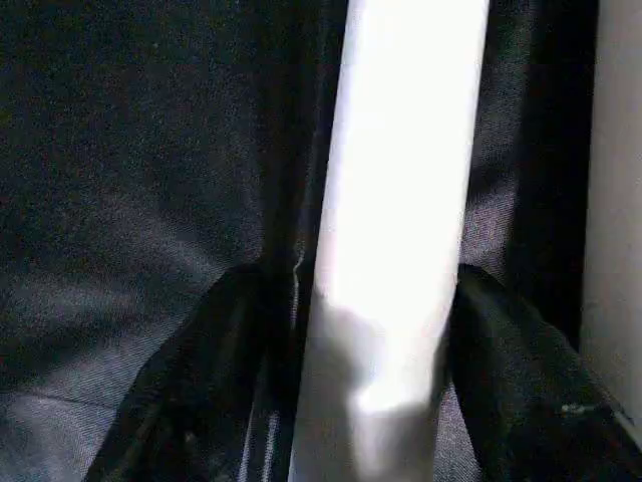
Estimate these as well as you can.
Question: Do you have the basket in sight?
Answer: No.

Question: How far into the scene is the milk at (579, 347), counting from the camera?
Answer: I can't see the milk here.

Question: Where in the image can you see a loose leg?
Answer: (401, 201)

